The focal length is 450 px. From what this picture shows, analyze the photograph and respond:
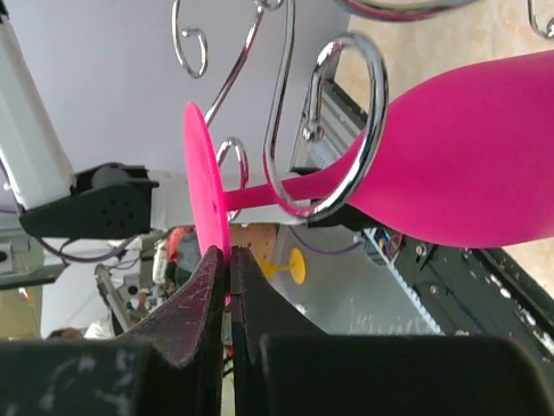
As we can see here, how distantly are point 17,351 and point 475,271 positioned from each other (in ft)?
1.795

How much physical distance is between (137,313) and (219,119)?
1.495 feet

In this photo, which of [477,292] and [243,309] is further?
[477,292]

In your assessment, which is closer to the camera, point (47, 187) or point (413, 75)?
point (47, 187)

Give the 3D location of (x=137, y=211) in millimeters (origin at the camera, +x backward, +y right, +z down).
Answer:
(-455, -145, 4)

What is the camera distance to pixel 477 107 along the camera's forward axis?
5.91 inches

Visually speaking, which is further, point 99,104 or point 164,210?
point 99,104

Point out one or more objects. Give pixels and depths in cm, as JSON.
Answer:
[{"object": "pink bowl", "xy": [496, 165], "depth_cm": 14.7}]

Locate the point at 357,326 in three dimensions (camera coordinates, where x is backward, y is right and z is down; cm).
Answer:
(-75.8, 13.2, 19.6)

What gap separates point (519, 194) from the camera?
0.489ft

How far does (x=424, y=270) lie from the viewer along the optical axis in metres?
0.595

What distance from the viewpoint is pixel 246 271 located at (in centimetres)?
11.5

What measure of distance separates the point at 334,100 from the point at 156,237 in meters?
0.512

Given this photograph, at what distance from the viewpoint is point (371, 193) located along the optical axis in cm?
15.8

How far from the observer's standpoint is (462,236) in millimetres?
161

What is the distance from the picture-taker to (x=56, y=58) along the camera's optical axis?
64.3cm

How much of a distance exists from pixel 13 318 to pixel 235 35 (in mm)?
4128

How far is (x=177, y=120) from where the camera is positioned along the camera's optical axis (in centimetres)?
78.5
